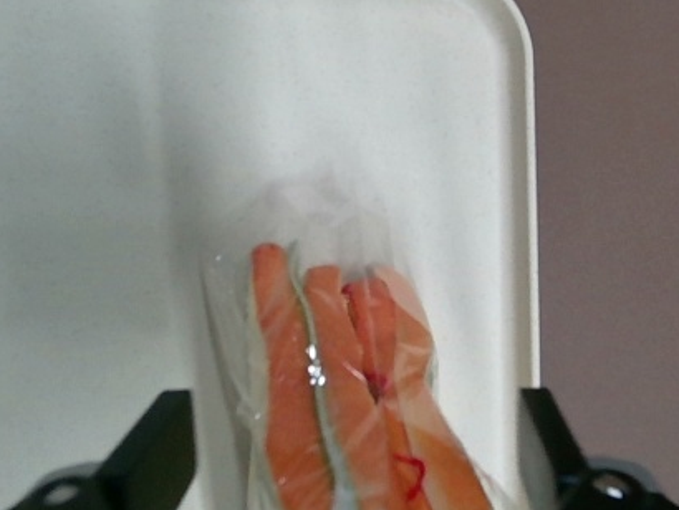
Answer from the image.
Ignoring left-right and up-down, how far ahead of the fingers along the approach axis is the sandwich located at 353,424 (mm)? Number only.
7
